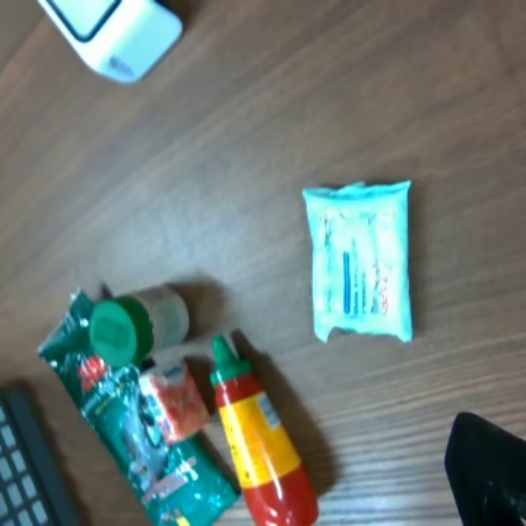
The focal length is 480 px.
After rotating the image a quarter turn to the left, would the ribbed green nozzle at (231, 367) sit below or above the packet at (358, 214)?
Answer: below
To keep a tool well away from the packet at (358, 214), on which side of the ribbed green nozzle should it wait, left or right in the image?
Answer: left
If this photo were turned upside down, which would then appear lower in it: the packet at (358, 214) or the ribbed green nozzle?
Answer: the packet
